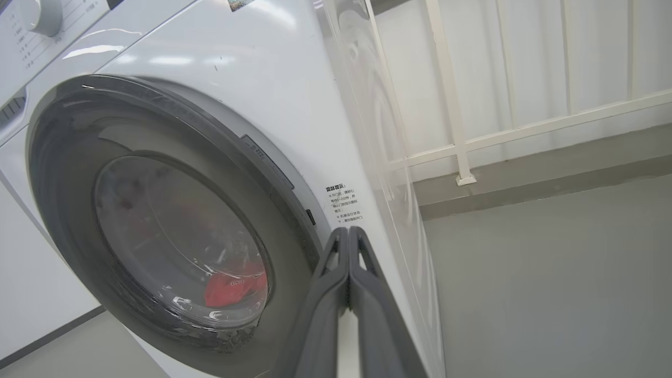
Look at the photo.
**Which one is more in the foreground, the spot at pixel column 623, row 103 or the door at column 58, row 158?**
the door at column 58, row 158

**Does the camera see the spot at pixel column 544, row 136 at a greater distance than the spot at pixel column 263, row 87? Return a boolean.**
true

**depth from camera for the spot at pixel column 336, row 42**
25.5 cm

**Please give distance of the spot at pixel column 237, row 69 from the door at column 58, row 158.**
28.1 cm

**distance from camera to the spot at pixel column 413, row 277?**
37.6 cm

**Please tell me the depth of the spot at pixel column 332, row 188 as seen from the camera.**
28.4 cm

